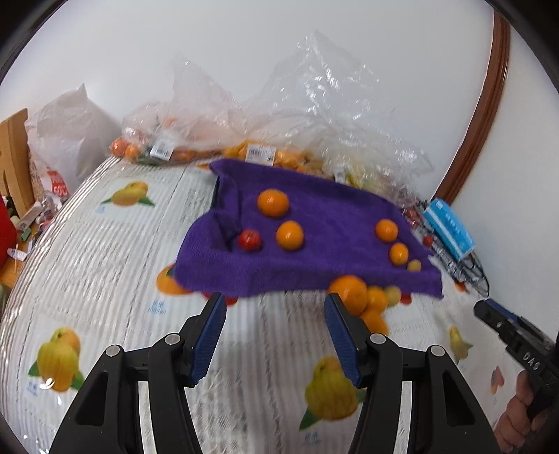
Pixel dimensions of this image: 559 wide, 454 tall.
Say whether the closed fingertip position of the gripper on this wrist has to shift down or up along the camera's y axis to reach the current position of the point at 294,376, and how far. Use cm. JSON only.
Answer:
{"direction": "down", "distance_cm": 7.9}

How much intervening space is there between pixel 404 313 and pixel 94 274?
0.371m

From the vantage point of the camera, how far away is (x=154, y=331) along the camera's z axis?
14.9 cm

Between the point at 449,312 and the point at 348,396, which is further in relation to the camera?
the point at 449,312

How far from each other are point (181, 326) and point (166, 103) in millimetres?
314

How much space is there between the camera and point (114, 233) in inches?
7.93

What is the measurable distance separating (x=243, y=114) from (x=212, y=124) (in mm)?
48

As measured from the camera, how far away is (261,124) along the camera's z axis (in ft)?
0.992

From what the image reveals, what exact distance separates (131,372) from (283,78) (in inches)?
13.77

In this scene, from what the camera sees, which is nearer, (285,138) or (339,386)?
(339,386)

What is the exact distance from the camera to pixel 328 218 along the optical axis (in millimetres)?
335

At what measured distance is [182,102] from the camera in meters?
0.252

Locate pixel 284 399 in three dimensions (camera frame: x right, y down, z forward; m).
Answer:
(0.007, 0.125, 0.138)

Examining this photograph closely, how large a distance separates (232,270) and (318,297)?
0.100 metres

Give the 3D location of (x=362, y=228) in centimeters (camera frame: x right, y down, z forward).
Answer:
(14.7, -2.3, 34.3)

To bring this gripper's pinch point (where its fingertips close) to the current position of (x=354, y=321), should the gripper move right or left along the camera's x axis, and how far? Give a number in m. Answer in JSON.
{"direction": "right", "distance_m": 0.035}

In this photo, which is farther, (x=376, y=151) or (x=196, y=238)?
(x=376, y=151)

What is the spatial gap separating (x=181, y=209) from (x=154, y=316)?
15.1 centimetres

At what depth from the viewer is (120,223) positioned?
0.214 m

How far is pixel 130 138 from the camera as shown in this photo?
0.887 feet

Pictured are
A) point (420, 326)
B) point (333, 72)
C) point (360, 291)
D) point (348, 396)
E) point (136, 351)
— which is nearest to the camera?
point (136, 351)

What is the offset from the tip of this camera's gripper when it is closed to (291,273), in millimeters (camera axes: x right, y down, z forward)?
(15, -5, 70)

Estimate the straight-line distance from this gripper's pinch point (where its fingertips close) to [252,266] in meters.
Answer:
0.060

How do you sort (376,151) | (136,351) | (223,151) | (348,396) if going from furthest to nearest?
(223,151), (376,151), (348,396), (136,351)

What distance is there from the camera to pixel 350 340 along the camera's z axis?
75 mm

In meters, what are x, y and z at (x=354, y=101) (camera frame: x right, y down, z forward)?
(0.134, -0.242, 0.293)

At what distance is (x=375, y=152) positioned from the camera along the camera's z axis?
33.5 centimetres
